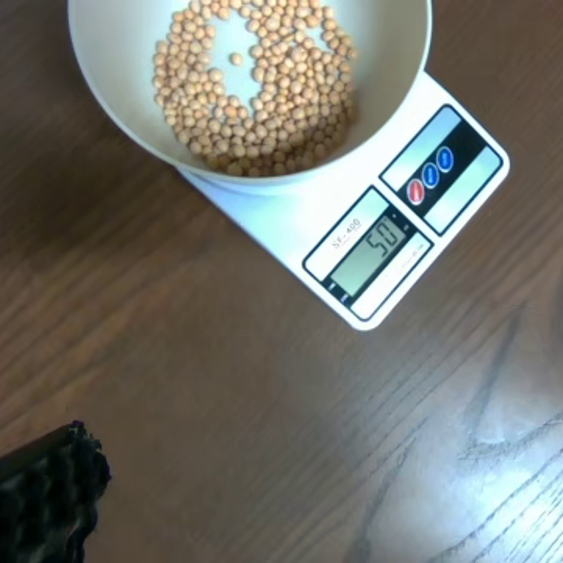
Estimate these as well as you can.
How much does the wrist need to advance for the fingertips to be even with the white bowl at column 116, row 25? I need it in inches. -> Roughly 8.3 inches.
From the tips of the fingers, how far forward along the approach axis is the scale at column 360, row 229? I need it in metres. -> Estimated 0.226 metres.
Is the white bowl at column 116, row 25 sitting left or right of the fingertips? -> I'm going with left.
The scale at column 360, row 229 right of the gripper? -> Yes
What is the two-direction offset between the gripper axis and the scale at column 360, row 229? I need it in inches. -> Go 0.4 inches right and 1.4 inches down.
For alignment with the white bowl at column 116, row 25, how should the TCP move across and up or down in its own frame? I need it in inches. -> You'd move 4.4 inches left and 3.0 inches up.
